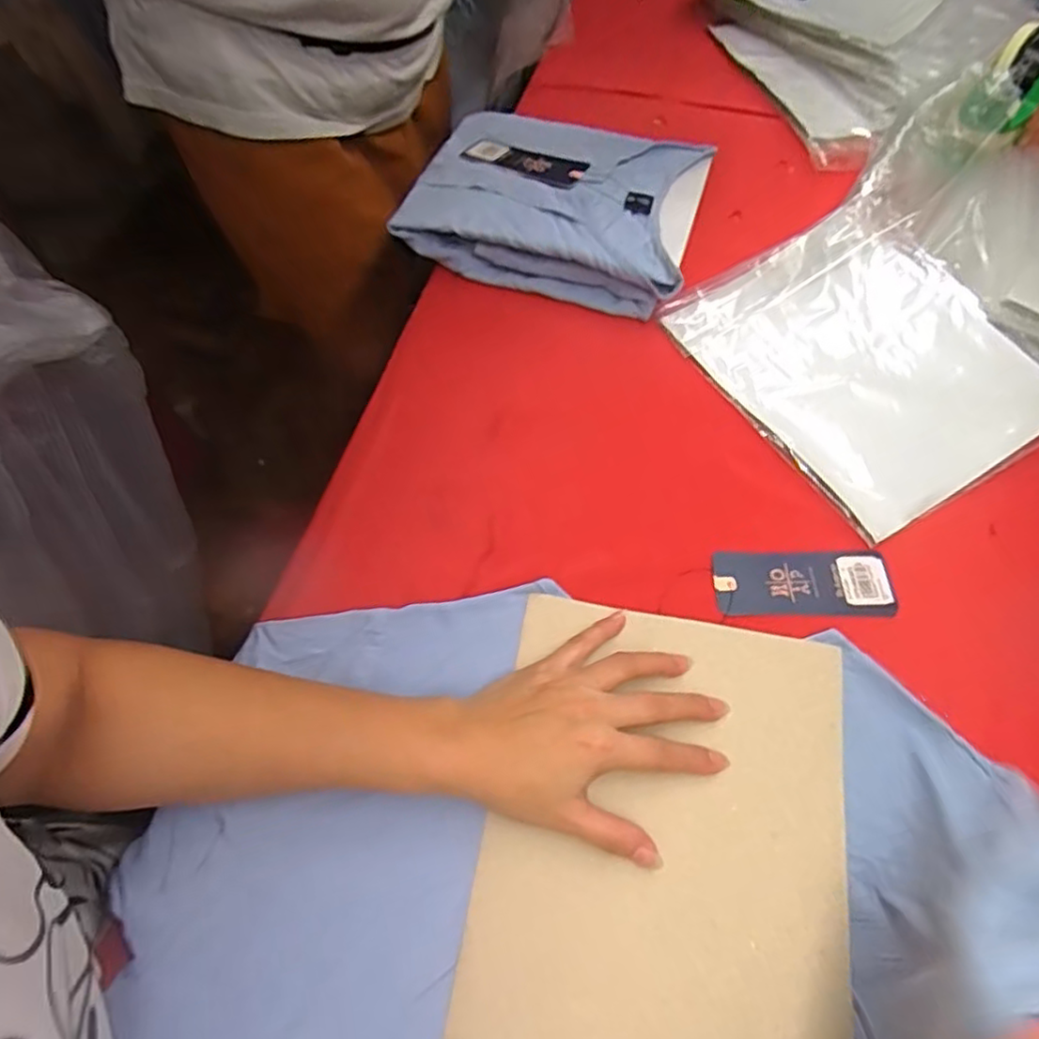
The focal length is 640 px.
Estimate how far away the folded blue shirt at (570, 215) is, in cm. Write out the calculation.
Opposite edges: (394, 213), (682, 282)
True size ~ 27.7 cm
Size in pixels = sqrt((682 - 394)**2 + (282 - 213)**2) = 296 px
Distance from the camera = focal length * true size / size in pixels = 640 * 27.7 / 296 = 59.9 cm
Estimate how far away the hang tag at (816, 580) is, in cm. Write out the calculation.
Opposite edges: (713, 583), (892, 583)
True size ~ 12.4 cm
Size in pixels = 892 - 713 = 179 px
Distance from the camera = focal length * true size / size in pixels = 640 * 12.4 / 179 = 44.3 cm
